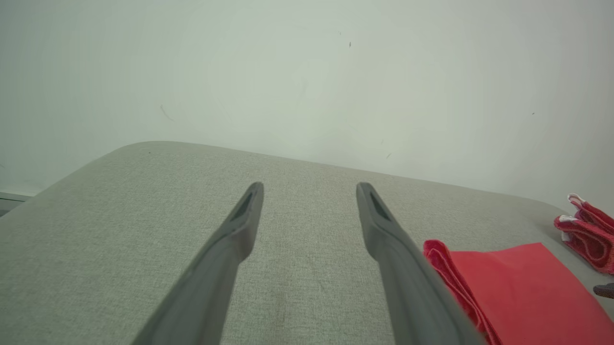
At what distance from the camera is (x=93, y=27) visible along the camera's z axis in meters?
0.466

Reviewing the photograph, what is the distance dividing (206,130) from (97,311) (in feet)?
1.503

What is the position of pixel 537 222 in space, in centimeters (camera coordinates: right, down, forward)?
(44.3, 11.1, 42.7)

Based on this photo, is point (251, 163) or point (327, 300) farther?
point (251, 163)

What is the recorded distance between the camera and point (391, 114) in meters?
0.587

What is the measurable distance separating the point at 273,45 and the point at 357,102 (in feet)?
0.757

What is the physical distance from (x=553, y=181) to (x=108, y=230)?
43.09 inches

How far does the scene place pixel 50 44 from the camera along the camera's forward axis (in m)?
0.473

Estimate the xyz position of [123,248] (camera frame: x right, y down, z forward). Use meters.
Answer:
(-0.175, 0.081, 0.220)

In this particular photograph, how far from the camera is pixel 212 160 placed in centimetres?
40.2

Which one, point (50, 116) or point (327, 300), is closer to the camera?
point (327, 300)

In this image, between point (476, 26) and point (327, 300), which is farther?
point (476, 26)

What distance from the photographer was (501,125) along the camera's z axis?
617mm

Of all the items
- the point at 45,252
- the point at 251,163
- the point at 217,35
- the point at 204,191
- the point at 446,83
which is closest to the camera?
the point at 45,252

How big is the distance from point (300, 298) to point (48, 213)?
29.5 cm

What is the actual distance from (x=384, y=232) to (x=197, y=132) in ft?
1.928

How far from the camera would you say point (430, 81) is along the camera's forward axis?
0.556 metres

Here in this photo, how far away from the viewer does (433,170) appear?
2.195 feet

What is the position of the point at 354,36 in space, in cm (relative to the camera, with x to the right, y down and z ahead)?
(10.7, -27.9, 50.3)

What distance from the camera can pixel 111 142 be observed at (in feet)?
1.891

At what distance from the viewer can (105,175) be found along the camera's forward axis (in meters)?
0.326

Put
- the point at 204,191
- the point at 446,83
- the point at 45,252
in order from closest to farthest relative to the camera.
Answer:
1. the point at 45,252
2. the point at 204,191
3. the point at 446,83

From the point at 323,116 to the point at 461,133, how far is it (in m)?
0.380
